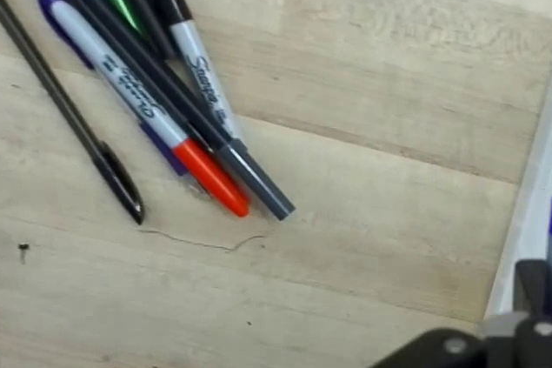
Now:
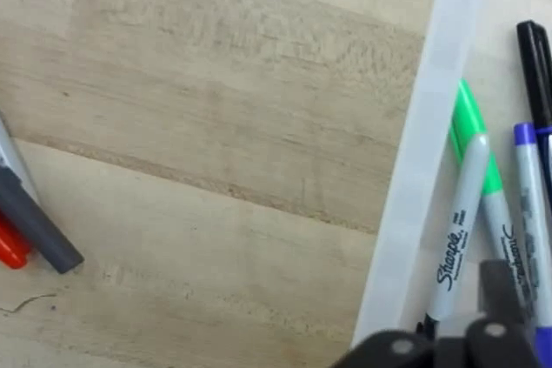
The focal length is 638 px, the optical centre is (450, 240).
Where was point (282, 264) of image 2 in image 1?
[440, 209]
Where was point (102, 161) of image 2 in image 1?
[302, 130]
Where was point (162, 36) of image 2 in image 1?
[351, 29]
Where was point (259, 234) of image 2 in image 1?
[422, 186]
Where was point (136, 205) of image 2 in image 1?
[327, 165]
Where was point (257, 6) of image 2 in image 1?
[427, 1]
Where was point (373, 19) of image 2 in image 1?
[519, 8]
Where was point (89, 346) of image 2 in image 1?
[289, 276]
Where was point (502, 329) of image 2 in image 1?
on the gripper
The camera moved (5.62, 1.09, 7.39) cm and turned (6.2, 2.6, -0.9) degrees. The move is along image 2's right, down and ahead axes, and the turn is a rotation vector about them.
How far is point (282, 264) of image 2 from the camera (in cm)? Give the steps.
Match in image 1: (440, 209)
Lens distortion: small
Without the rotation = (440, 209) rotated by (-6.2, -2.6, 0.9) degrees = (411, 278)
Disparity in x = 411 - 282 = 129 px
Pixels from centre = 411 - 450 = -39 px
Depth = (focal length * move right - pixels from centre * move ahead) / disparity = (638 * 5.62 - (-39) * 7.39) / 129 = (3585.56 - (-288.21)) / 129 = 3873.77 / 129 = 30.0 cm
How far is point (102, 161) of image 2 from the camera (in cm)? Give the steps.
Match in image 1: (302, 130)
Lens distortion: small
Without the rotation = (302, 130) rotated by (-6.2, -2.6, 0.9) degrees = (274, 197)
Disparity in x = 274 - 102 = 172 px
Pixels from centre = 274 - 450 = -176 px
Depth = (focal length * move right - pixels from centre * move ahead) / disparity = (638 * 5.62 - (-176) * 7.39) / 172 = (3585.56 - (-1300.64)) / 172 = 4886.2 / 172 = 28.4 cm
